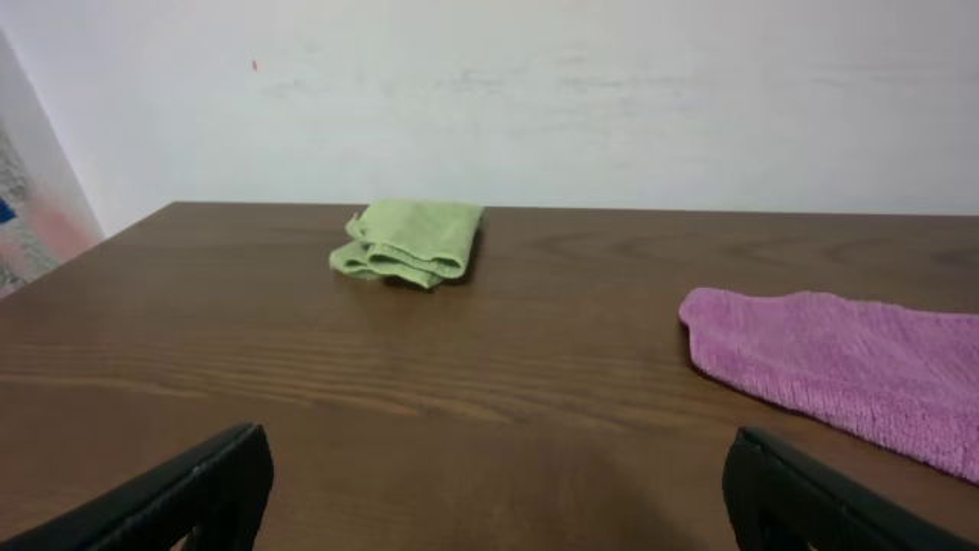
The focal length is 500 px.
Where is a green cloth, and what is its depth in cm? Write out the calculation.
Pixel: (413, 234)
Opposite edges: (348, 232), (470, 249)
Size in pixels = sqrt((470 - 348)^2 + (249 - 232)^2) = 123 px
True size: about 12.4 cm
Depth = focal length * true size / size in pixels = 500 * 12.4 / 123 = 50.4 cm
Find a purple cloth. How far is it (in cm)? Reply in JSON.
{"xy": [868, 365], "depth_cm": 35.2}
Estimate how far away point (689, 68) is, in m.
0.55
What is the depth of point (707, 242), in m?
0.53
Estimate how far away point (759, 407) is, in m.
0.33
